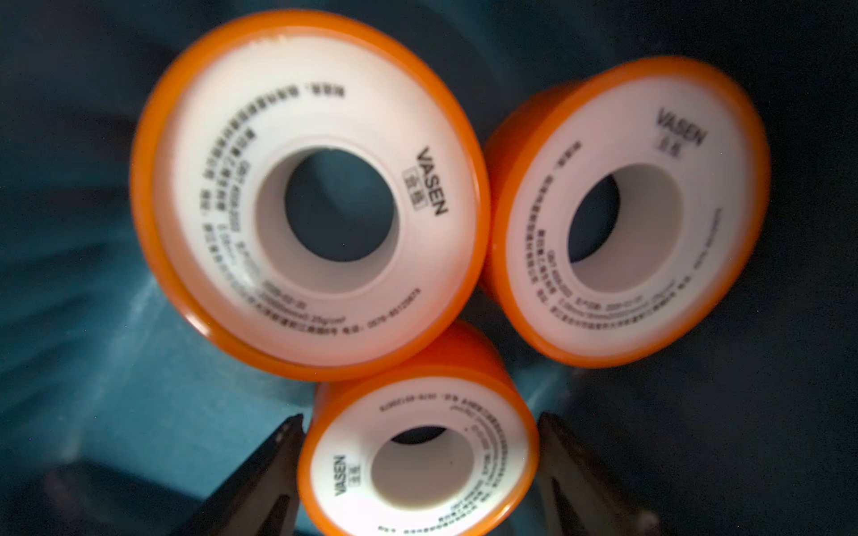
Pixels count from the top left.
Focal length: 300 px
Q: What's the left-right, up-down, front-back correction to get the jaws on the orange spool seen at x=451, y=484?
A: 0.8 centimeters to the right, 0.8 centimeters down, 1.0 centimeters back
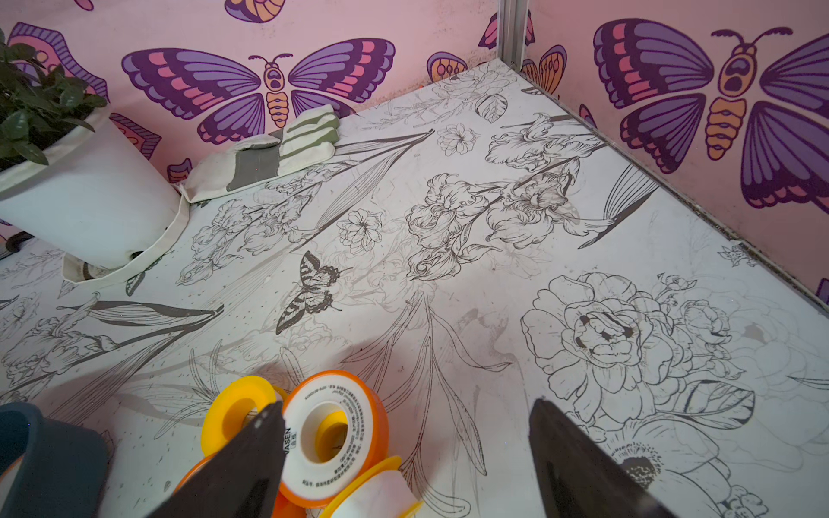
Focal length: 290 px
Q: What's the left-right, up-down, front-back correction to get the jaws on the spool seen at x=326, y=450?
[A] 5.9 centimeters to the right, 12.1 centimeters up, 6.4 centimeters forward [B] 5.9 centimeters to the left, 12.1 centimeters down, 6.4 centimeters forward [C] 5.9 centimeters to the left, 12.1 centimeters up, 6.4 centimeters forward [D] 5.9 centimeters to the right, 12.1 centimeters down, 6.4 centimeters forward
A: B
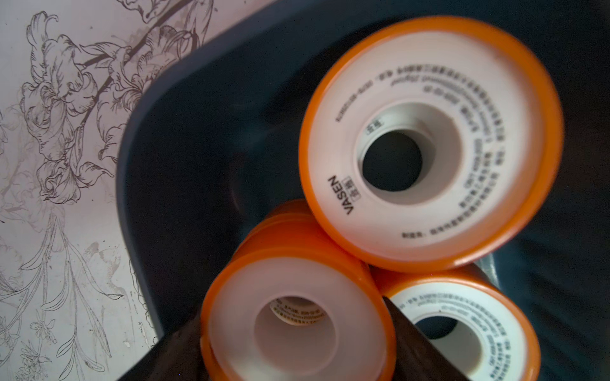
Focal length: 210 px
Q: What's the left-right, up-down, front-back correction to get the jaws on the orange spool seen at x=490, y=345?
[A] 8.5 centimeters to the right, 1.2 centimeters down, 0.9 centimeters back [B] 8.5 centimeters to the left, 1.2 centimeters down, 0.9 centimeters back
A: A
